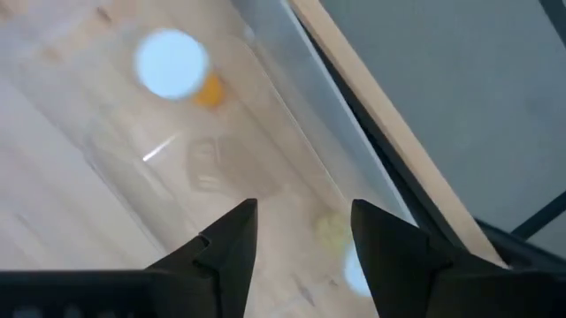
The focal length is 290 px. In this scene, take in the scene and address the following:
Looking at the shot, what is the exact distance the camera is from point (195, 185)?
0.579ft

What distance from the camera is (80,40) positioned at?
0.538 ft

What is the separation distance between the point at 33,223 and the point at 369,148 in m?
0.211

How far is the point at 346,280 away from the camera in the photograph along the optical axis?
189 mm

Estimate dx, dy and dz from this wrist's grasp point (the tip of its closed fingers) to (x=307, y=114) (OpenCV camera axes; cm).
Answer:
(0.6, -4.6, 6.5)

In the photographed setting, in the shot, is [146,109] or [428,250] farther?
[146,109]

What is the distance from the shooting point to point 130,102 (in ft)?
0.555

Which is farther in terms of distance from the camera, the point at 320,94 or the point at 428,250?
the point at 320,94

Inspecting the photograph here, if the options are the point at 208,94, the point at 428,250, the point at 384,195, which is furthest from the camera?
the point at 384,195

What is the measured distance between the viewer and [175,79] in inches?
4.19

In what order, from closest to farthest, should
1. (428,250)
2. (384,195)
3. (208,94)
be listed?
(428,250) < (208,94) < (384,195)

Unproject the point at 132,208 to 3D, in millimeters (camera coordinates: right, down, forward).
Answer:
(-91, 30, 176)

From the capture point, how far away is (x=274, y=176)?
178 mm

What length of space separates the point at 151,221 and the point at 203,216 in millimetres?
32

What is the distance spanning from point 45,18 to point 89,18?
0.024 metres

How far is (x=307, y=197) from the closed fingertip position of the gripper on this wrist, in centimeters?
7.2

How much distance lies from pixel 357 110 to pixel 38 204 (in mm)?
202

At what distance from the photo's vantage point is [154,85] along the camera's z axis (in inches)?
4.18

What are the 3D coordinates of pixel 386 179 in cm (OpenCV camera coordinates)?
(6.6, 1.2, 17.9)

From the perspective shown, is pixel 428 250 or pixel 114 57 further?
pixel 114 57

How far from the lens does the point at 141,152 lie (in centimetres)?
17.3

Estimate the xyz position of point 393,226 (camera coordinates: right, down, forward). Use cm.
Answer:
(3.2, 1.9, 8.0)

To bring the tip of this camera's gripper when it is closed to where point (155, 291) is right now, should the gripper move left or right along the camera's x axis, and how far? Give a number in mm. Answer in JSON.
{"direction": "left", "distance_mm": 26}

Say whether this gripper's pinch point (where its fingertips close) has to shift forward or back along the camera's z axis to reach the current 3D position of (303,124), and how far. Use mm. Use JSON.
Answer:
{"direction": "forward", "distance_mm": 66}

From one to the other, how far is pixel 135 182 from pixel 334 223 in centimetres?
12.6

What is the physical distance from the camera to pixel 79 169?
17.3cm

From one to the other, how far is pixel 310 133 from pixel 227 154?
0.052 metres
